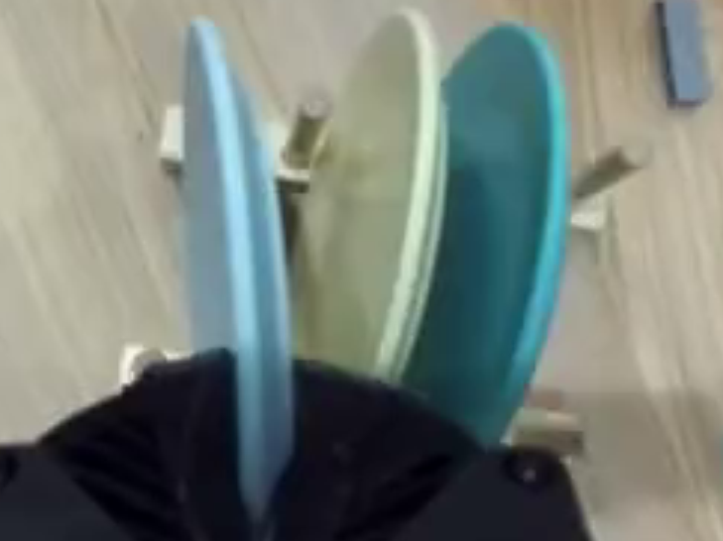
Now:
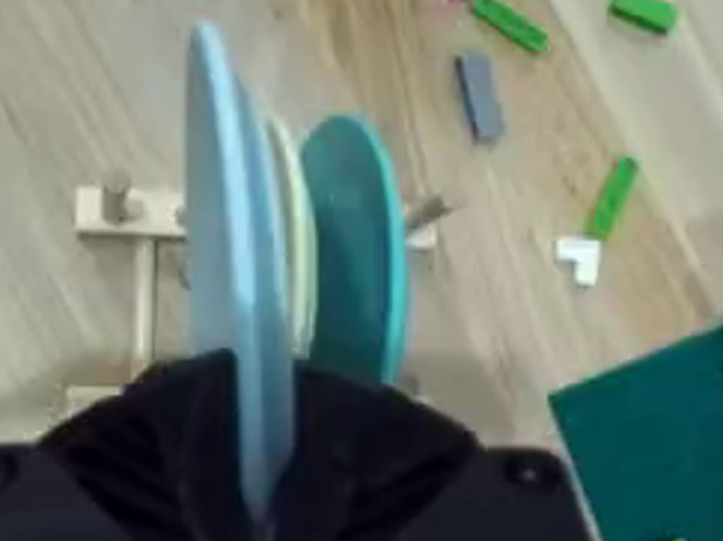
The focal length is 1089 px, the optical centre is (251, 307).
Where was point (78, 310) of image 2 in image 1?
[152, 252]
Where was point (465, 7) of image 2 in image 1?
out of view
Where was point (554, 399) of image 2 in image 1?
out of view
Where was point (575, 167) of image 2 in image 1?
out of view
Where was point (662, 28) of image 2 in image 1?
out of view
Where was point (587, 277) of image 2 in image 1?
out of view
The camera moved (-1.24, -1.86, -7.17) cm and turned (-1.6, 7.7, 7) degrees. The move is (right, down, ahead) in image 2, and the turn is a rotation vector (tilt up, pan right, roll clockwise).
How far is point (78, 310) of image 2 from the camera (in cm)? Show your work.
In image 1: (152, 252)
Lens distortion: small
Without the rotation = (152, 252) rotated by (1.6, -7.7, -7) degrees = (-6, 242)
Disparity in x = -6 − 78 = -84 px
Pixels from centre = -6 − 251 = -257 px
Depth = (focal length × move right − pixels from centre × move ahead) ÷ disparity = (1089 × (-1.24) − (-257) × (-7.17)) ÷ (-84) = (-1350.36 − 1842.69) ÷ (-84) = -3193.05 ÷ (-84) = 38.0 cm
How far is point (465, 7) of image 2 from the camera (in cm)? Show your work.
In image 1: out of view, so can't triangulate
Estimated depth ≈ 40.8 cm
